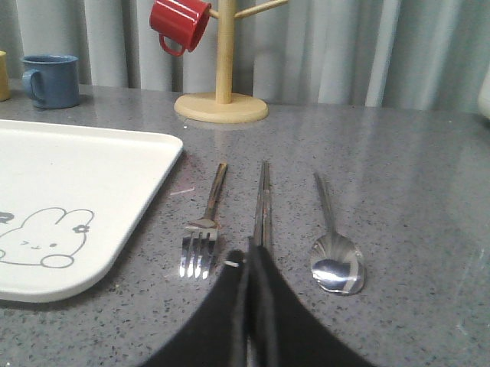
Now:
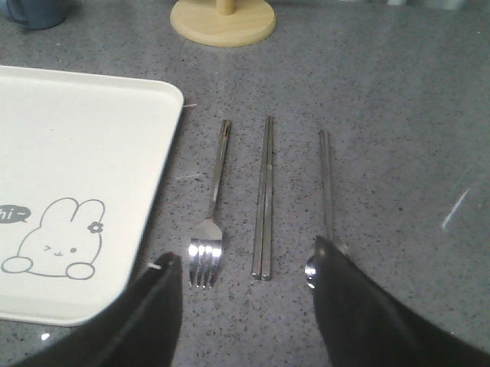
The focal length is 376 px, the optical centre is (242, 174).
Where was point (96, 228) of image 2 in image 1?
[81, 229]
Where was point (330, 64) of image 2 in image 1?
[319, 135]
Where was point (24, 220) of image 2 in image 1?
[5, 222]
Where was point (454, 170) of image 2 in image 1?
[453, 201]
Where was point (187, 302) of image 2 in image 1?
[176, 292]
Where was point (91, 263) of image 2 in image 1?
[71, 255]
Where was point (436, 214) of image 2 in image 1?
[443, 230]
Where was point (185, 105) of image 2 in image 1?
[184, 153]
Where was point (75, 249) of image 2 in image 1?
[55, 244]
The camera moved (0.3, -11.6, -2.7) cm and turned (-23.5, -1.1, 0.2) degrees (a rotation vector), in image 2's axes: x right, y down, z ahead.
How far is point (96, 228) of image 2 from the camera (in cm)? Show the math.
Same point in image 1: (81, 229)
Lens distortion: small
With the camera's turn undone = (81, 229) rotated by (23.5, 1.1, -0.2) degrees = (86, 73)
Disparity in y = 73 - 228 = -155 px
Pixels from centre = 73 - 174 = -101 px
Depth = (focal length × move down - pixels from centre × move ahead) / disparity = (376 × (-11.6) - (-101) × (-2.7)) / (-155) = (-4361.6 - 272.7) / (-155) = -4634.3 / (-155) = 29.9 cm
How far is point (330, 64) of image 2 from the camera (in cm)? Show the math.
Same point in image 1: (319, 135)
Lens distortion: small
With the camera's turn undone = (319, 135) rotated by (23.5, 1.1, -0.2) degrees = (338, -39)
Disparity in y = -39 - 64 = -103 px
Pixels from centre = -39 - 174 = -213 px
Depth = (focal length × move down - pixels from centre × move ahead) / disparity = (376 × (-11.6) - (-213) × (-2.7)) / (-103) = (-4361.6 - 575.1) / (-103) = -4936.7 / (-103) = 47.9 cm
